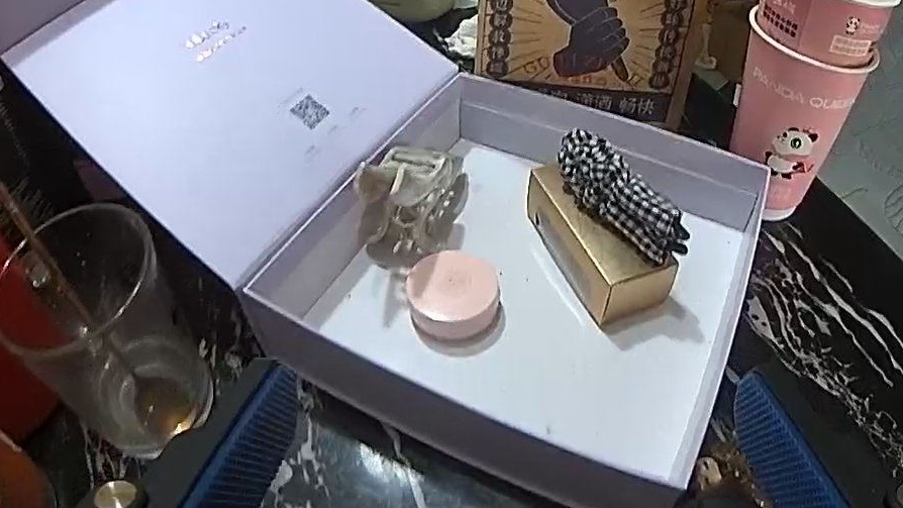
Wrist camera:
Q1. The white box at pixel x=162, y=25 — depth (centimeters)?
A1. around 33.5 cm

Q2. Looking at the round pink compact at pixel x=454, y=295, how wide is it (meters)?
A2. around 0.049 m

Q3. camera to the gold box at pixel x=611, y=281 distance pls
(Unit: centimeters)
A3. around 31.4 cm

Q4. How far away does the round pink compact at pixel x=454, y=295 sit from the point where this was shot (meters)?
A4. around 0.325 m

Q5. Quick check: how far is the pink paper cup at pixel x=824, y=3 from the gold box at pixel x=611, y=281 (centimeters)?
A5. around 19.0 cm

